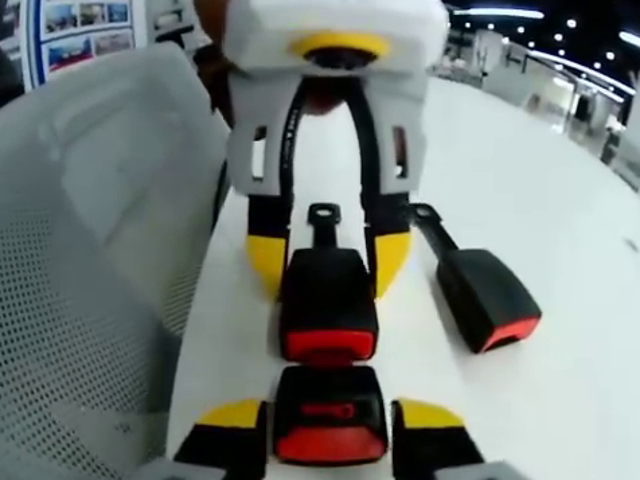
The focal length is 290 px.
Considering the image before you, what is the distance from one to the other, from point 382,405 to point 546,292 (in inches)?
7.52

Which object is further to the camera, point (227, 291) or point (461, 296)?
point (227, 291)

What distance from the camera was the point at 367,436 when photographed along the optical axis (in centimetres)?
9.3

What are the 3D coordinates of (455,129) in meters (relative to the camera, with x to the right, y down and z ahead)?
(0.272, -0.233, 0.507)

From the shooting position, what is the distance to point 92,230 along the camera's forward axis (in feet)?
0.428

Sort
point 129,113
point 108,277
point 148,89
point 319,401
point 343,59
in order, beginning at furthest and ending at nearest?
point 148,89 → point 129,113 → point 108,277 → point 319,401 → point 343,59

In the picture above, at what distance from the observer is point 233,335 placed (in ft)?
0.528

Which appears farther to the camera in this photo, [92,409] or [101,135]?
[101,135]

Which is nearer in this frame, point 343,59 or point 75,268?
point 343,59

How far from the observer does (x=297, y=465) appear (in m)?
0.102

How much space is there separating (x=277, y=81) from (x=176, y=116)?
0.626 feet

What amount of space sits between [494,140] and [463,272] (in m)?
0.484

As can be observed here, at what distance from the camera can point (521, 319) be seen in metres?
0.133

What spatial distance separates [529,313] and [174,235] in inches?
10.38

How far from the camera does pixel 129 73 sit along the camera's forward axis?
0.178 metres

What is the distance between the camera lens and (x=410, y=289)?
0.622 ft

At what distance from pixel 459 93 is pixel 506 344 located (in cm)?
120.1

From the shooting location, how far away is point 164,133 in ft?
0.733

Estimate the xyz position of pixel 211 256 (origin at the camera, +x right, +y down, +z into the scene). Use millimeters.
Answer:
(-86, 11, 215)

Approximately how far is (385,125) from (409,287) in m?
0.113

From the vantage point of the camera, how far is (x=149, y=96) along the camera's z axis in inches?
8.05

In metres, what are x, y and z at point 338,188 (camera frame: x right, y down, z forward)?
(0.019, -0.053, 0.292)

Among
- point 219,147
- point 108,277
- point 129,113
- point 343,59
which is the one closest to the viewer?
point 343,59
